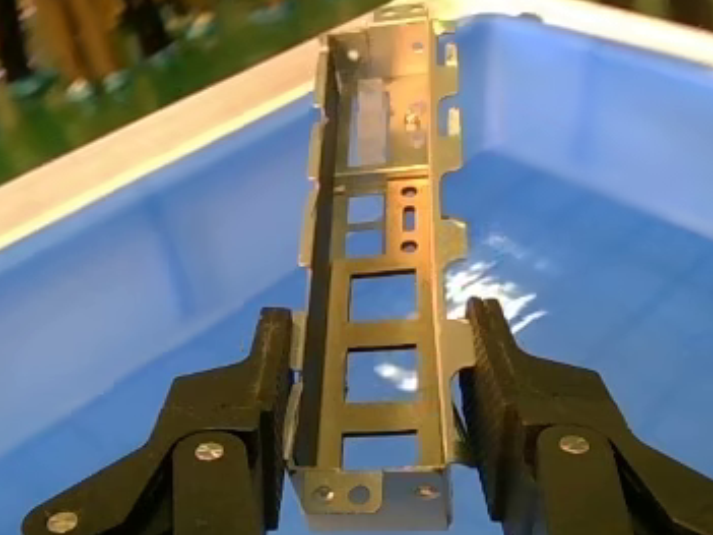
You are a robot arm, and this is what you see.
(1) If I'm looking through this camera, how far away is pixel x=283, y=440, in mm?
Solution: around 138 mm
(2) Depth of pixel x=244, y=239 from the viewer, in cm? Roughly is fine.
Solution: around 38 cm
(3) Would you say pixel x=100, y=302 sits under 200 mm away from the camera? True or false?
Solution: false
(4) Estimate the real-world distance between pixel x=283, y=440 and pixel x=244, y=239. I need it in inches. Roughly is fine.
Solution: around 10 in
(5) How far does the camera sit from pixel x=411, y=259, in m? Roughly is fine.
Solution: around 0.17 m
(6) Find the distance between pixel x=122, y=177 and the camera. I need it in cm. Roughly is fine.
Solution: around 34 cm
